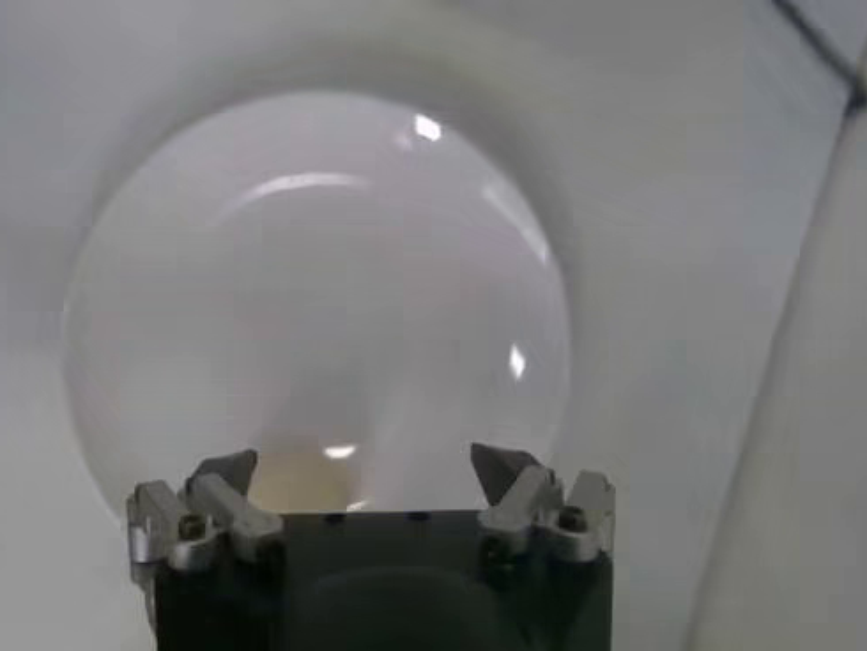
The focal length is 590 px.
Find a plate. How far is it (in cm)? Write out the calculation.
Location: (314, 301)
Endpoints: (66, 300), (565, 300)
Span in the image = 565 - 66 = 499 px
Physical span ~ 31.1 cm
Distance from the camera = focal length * physical span / span in the image = 590 * 31.1 / 499 = 36.8 cm
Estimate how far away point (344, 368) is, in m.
0.387
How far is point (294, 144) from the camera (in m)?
0.354
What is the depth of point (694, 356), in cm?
43.5
